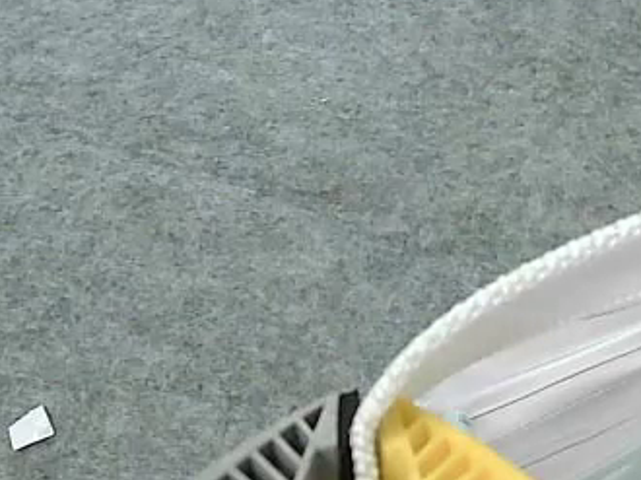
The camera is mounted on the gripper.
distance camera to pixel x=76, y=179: 0.379 m
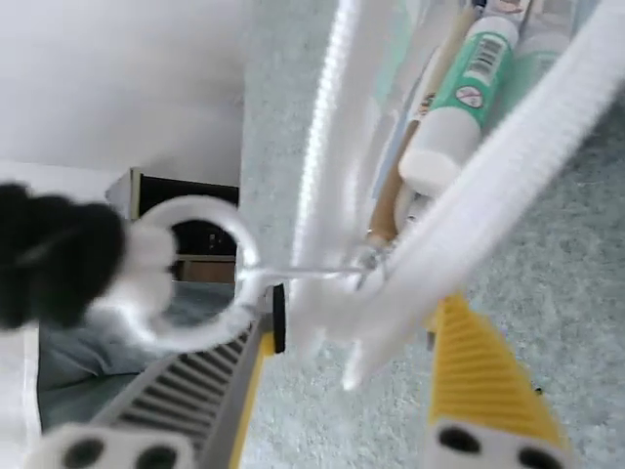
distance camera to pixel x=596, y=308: 0.187 m
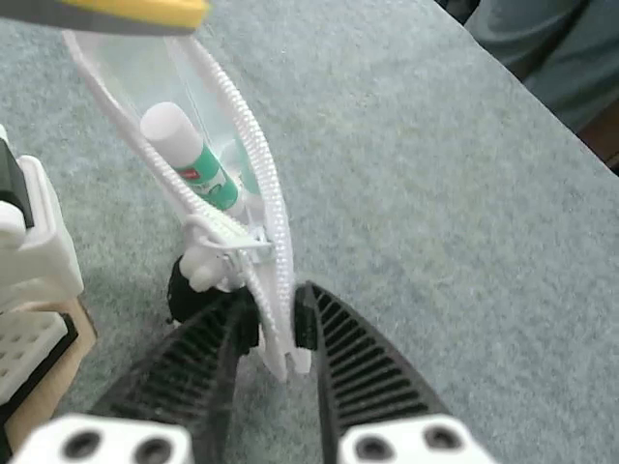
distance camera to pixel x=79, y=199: 0.314 m
